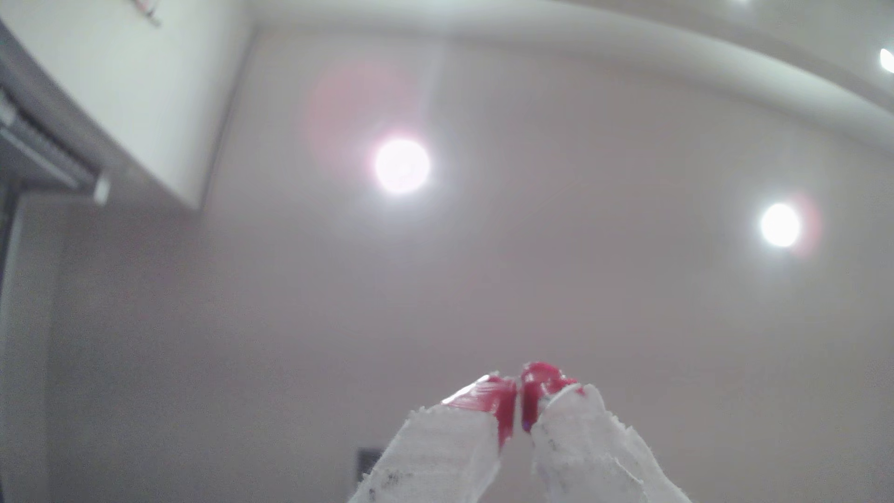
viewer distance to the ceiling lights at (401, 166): 1.182 metres
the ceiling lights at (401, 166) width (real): 0.123 metres
